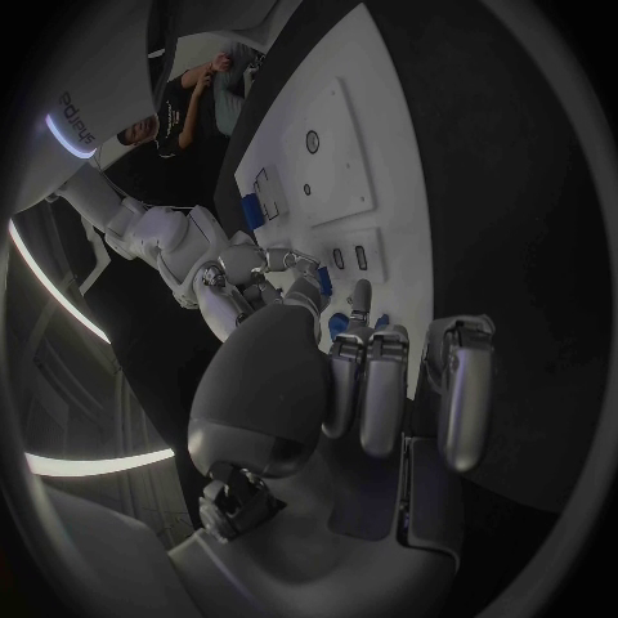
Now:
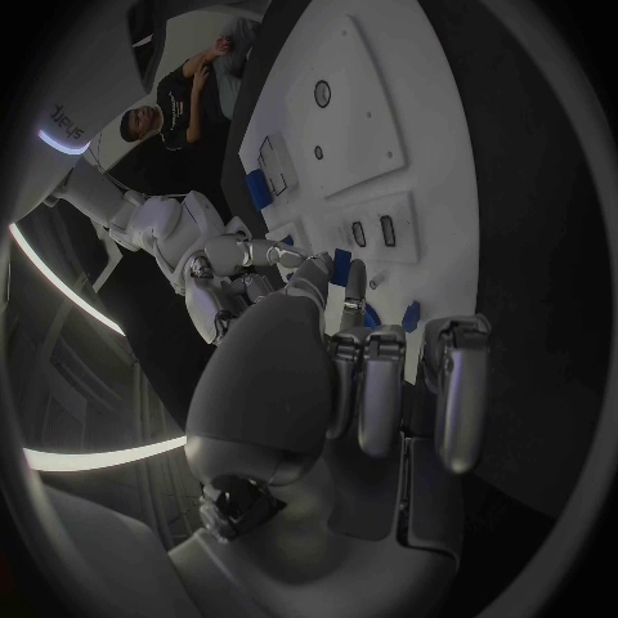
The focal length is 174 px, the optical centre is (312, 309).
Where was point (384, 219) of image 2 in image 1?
[358, 248]
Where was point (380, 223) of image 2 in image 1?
[355, 251]
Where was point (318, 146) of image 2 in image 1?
[307, 184]
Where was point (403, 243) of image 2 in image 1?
[373, 268]
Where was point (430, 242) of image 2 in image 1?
[394, 267]
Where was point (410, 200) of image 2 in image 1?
[377, 234]
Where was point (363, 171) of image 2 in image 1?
[342, 210]
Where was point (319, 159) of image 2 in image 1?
[308, 194]
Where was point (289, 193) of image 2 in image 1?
[280, 219]
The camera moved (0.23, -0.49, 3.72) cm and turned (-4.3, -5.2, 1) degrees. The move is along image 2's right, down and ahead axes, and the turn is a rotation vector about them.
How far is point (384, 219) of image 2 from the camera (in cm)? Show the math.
In image 1: (358, 248)
Lens distortion: too large to triangulate
Depth: about 13.9 cm
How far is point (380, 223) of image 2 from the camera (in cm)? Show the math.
In image 1: (355, 251)
Lens distortion: too large to triangulate
Depth: about 14.5 cm
